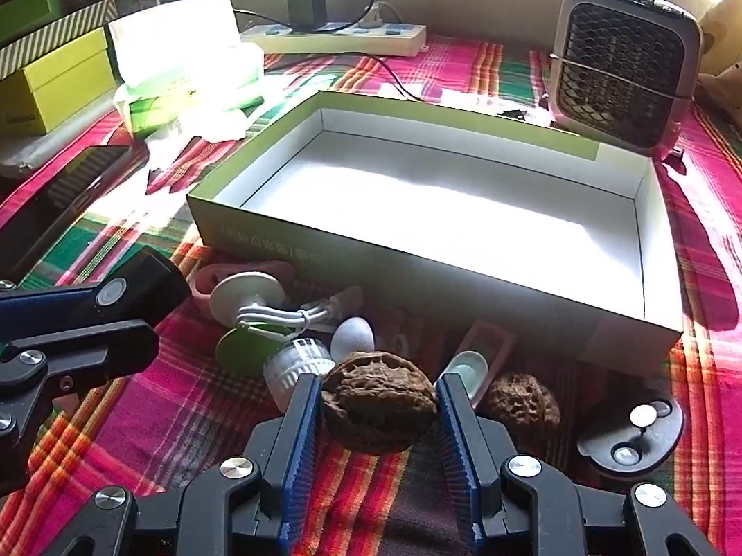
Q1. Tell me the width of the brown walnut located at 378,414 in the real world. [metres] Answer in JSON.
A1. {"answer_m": 0.028}

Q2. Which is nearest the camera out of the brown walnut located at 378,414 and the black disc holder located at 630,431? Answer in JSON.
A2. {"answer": "brown walnut"}

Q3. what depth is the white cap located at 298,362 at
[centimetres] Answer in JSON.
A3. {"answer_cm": 14.7}

